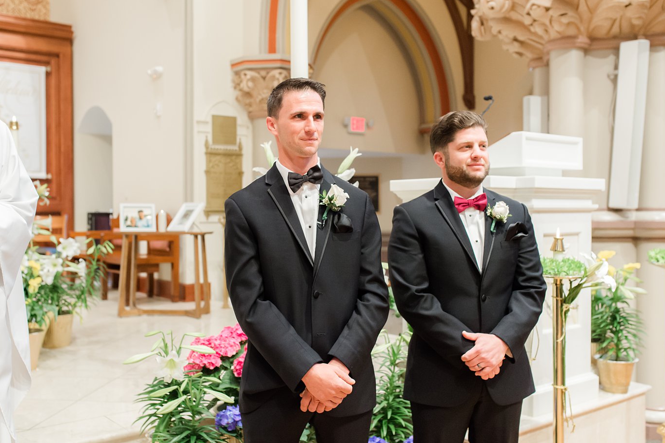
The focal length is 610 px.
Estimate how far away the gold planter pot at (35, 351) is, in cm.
407.0
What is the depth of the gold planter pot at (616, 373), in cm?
335.7
